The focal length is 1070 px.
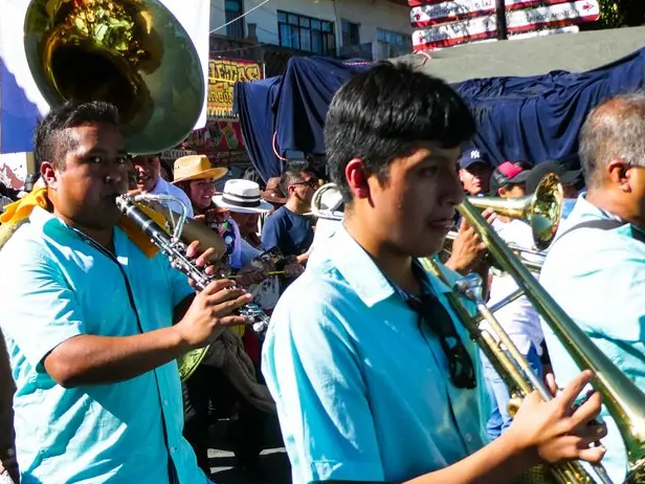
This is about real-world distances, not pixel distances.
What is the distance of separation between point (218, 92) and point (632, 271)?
1723 centimetres

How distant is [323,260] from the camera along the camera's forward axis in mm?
2154

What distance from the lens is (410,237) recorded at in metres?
2.09

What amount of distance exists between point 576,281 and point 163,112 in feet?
7.77

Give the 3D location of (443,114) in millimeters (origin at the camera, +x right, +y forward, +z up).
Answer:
(234, 2095, 247)

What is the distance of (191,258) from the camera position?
3.22 metres

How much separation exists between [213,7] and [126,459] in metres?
24.1

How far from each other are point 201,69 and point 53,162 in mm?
1764

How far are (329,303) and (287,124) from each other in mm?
8599

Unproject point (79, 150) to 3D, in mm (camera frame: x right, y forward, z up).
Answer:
(-699, 3052, 263)

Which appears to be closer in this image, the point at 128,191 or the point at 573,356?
the point at 573,356

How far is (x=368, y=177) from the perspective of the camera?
2123 millimetres

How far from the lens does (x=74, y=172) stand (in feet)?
10.0

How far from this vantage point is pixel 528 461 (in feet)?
6.12

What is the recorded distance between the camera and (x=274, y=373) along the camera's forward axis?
6.73ft

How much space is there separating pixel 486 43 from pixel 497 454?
10136 mm

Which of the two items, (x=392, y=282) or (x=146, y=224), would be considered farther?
(x=146, y=224)

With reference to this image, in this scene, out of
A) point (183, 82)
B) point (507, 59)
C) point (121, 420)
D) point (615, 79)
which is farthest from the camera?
point (507, 59)

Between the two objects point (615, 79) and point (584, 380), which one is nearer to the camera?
point (584, 380)

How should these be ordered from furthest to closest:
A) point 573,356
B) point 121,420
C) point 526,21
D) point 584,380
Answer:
point 526,21
point 121,420
point 573,356
point 584,380

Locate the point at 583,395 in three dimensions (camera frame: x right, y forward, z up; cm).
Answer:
(58, 239, -34)

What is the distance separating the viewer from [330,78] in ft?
34.0

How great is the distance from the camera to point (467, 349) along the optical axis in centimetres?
220
